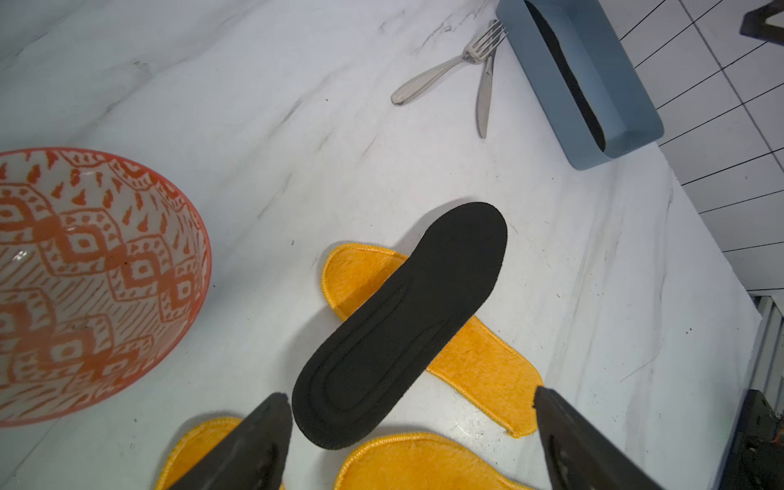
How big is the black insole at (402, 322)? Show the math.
Actual size ≈ 23.7 cm
Edge pixels: (305, 435), (498, 212)
Size in the image = √((498 - 305)² + (435 - 212)²) = 295 px
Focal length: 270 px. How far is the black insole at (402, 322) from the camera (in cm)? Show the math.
Distance from the camera = focal length × actual size / size in the image = 270 × 23.7 / 295 = 21.7 cm
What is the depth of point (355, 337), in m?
0.202
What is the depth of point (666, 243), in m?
0.414
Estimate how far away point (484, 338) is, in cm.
25.4
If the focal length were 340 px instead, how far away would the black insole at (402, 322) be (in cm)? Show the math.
Distance from the camera = focal length × actual size / size in the image = 340 × 23.7 / 295 = 27.3 cm
